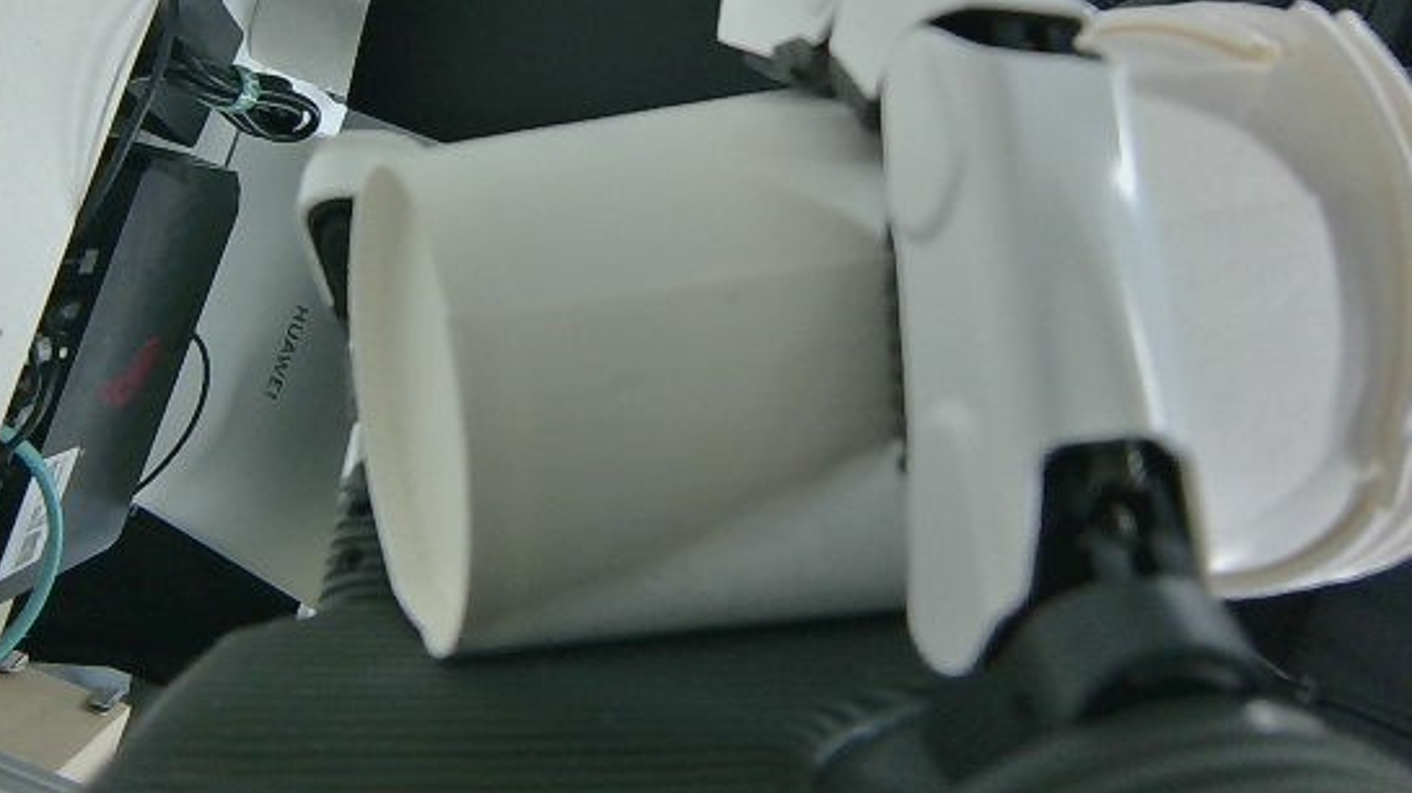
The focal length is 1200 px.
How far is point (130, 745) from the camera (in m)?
0.092
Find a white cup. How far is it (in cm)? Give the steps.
Position in the image: (625, 338)
Edges: (604, 124), (655, 632)
Span in the image = √((655 - 604)² + (632 - 124)²) = 511 px
Physical span ≈ 4.5 cm
Depth = focal length · physical span / span in the image = 1200 · 4.5 / 511 = 10.6 cm
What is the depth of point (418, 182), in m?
0.106
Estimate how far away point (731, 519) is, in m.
0.101
